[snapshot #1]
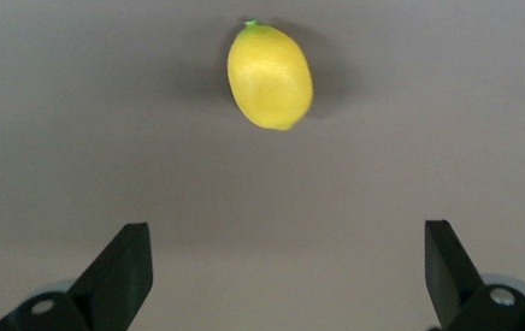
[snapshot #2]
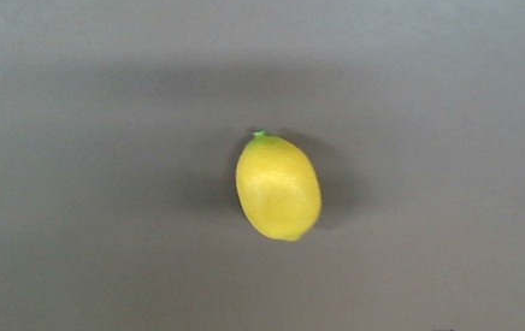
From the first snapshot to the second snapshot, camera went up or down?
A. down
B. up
B
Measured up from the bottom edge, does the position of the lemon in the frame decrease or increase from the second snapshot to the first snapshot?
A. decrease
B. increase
B
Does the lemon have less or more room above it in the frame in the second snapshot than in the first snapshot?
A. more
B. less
A
